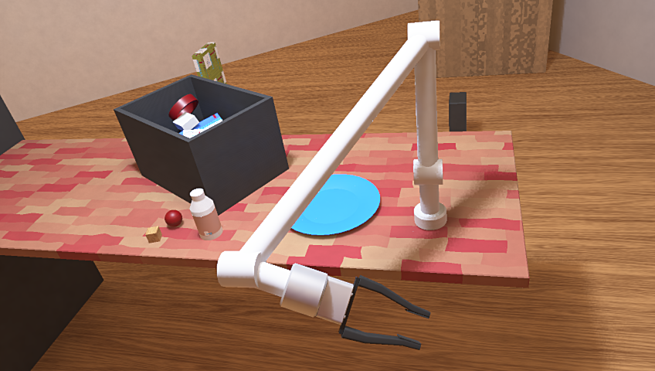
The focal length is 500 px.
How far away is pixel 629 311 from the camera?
5.619ft

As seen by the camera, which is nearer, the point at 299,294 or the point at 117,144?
the point at 299,294

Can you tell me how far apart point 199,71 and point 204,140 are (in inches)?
70.76

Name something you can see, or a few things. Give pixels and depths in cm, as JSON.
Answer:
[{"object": "box", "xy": [185, 121], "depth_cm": 137.8}, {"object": "ball", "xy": [173, 218], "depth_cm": 121.5}, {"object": "cube", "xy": [154, 234], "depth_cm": 118.8}]

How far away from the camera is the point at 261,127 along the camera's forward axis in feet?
4.168

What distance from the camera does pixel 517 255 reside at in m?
0.983

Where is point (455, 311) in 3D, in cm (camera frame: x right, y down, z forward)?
(47.1, 46.5, 182.3)

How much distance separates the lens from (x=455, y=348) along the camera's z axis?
169.6 centimetres

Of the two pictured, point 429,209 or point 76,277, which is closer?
point 429,209

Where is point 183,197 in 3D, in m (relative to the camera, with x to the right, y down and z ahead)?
(-0.387, 0.032, 1.332)

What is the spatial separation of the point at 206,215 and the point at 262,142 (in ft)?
0.847

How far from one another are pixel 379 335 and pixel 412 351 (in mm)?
1058

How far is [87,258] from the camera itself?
1.224 meters

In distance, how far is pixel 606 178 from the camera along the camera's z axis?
7.653ft

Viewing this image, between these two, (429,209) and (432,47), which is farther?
(429,209)

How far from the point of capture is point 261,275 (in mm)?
728

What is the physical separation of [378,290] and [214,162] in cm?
61.3

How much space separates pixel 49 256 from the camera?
49.48 inches
